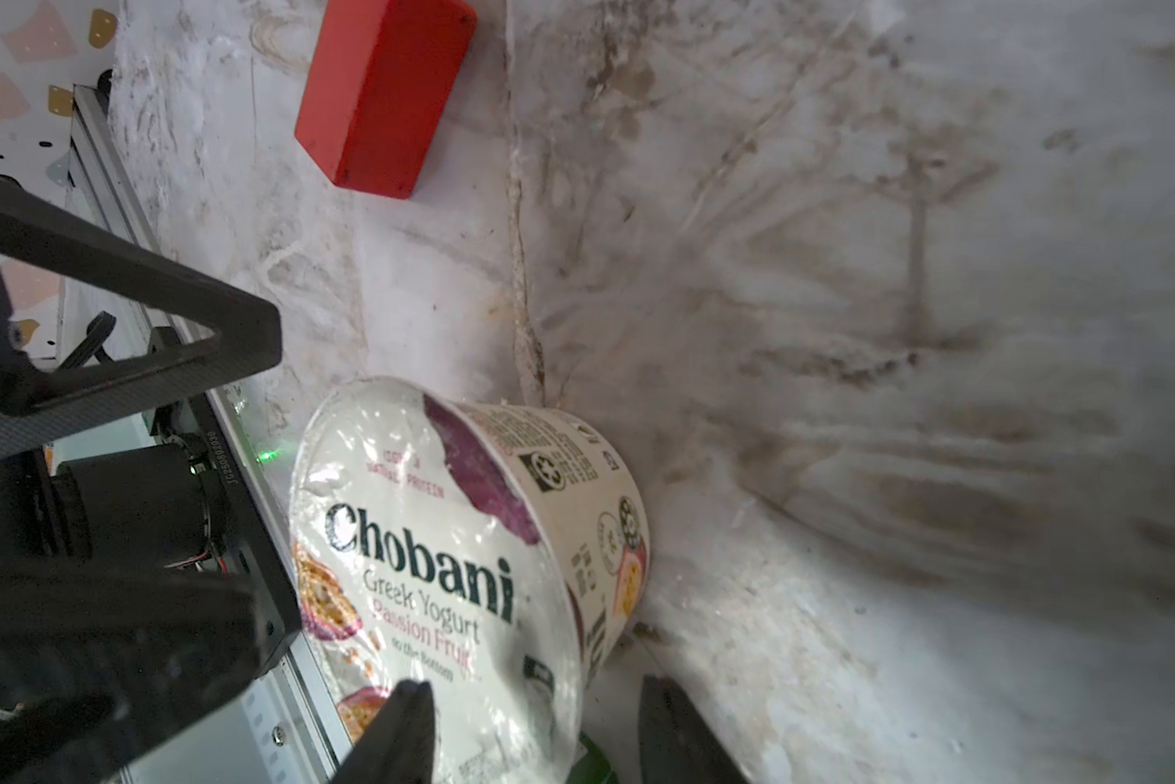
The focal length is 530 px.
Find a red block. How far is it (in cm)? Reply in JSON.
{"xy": [395, 30], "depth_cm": 14.2}
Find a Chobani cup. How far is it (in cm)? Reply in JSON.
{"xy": [468, 530], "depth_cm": 10.3}
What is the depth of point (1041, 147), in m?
0.088
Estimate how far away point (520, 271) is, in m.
0.159
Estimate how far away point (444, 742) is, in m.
0.118
